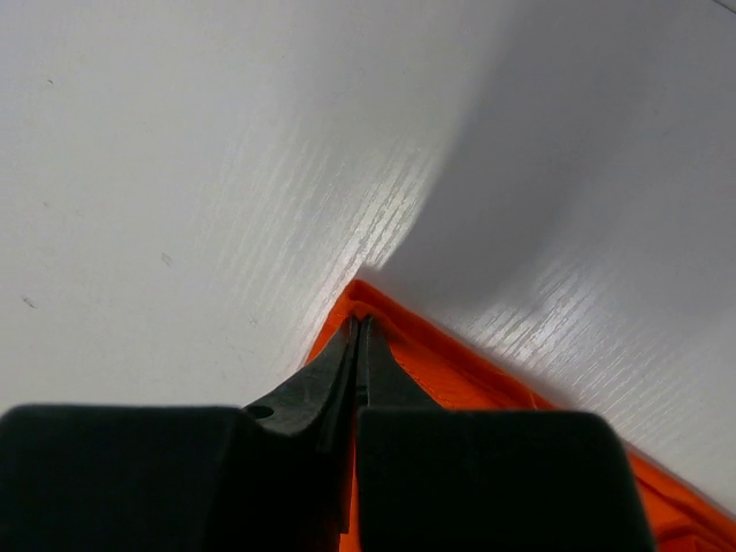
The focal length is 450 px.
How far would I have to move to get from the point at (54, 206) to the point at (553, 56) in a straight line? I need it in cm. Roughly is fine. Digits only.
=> 18
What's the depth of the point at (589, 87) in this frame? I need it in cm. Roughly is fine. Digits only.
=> 11
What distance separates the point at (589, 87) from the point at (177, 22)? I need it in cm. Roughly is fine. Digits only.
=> 11
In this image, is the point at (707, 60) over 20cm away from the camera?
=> no
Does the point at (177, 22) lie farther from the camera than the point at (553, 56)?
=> yes
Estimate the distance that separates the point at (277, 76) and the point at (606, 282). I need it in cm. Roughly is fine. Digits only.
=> 11
